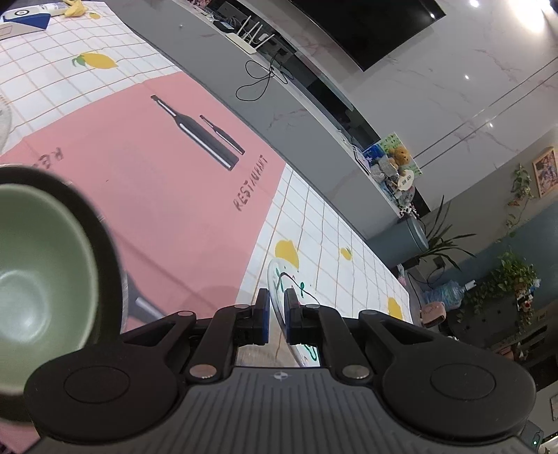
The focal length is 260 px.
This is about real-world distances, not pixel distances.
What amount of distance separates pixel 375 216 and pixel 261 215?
4.635 ft

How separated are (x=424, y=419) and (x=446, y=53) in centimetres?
179.5

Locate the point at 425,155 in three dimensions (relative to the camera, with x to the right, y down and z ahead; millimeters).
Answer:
(995, -531, 1515)

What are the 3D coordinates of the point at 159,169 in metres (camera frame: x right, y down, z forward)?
(-0.136, -0.072, 0.268)

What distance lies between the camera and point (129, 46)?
1.060 feet

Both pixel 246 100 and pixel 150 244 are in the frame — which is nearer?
pixel 150 244

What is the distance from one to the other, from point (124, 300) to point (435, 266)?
101.29 inches

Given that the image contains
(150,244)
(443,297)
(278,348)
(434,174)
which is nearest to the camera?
(150,244)

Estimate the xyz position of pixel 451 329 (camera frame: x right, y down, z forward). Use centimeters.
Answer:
(182.8, 102.2, 219.9)

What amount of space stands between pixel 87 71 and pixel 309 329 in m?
0.410

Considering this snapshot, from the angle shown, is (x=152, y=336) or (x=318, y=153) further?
(x=318, y=153)

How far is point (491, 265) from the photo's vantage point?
6.345 ft

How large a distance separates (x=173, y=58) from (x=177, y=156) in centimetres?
132.6

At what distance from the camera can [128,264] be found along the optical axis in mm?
195

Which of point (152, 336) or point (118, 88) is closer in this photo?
point (152, 336)

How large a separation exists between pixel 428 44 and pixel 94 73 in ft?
5.435

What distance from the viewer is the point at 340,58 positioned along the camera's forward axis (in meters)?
1.250

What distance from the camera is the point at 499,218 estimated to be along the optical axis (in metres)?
1.635

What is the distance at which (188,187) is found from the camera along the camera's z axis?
0.289 meters

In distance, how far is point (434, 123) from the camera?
4.468ft

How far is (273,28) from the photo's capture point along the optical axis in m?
1.183

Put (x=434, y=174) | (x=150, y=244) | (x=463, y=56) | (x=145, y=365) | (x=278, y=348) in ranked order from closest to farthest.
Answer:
(x=145, y=365), (x=150, y=244), (x=278, y=348), (x=463, y=56), (x=434, y=174)

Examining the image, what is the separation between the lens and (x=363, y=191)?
1517 mm
